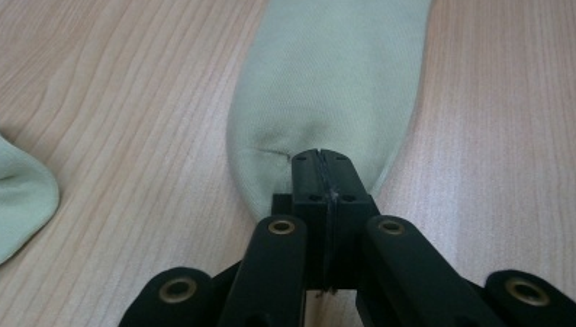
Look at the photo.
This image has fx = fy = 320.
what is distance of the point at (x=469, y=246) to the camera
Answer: 4.1 inches.
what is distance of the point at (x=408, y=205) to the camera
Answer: 4.3 inches.
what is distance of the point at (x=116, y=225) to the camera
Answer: 4.4 inches.
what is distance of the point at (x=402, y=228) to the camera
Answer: 2.7 inches.
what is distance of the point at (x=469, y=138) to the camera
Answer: 4.8 inches.
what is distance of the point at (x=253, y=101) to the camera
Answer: 4.4 inches.
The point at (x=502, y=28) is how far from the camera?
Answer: 5.7 inches.
